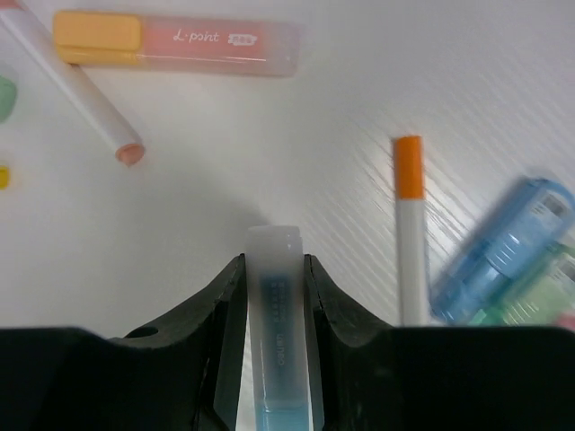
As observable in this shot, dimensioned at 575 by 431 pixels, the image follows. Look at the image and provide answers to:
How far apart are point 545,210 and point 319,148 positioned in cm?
11.6

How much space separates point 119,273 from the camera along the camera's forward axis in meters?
0.191

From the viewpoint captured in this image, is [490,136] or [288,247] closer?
[288,247]

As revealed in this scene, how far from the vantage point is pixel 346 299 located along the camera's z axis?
3.78 inches

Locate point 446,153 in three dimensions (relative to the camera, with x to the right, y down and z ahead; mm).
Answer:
(81, -33, 182)

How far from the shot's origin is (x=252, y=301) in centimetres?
14.6

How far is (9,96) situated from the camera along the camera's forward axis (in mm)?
183

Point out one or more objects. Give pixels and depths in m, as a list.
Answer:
- flat pink highlighter (175, 46): 0.170 m
- thin white pen (411, 242): 0.183 m
- slim translucent marker (275, 261): 0.145 m
- glossy blue cylinder (503, 248): 0.174 m

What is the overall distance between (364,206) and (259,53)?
9.4 cm

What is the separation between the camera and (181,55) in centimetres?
17.1

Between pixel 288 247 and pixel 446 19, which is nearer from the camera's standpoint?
pixel 288 247

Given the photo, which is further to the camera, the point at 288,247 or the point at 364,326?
the point at 288,247

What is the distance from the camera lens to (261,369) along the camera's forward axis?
14.7 cm

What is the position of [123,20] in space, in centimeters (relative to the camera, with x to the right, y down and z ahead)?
(-7.9, -9.4, 16.7)

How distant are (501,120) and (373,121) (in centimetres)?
6.6

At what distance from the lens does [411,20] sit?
176 mm

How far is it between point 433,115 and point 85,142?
0.594 feet

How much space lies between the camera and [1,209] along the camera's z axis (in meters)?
0.189
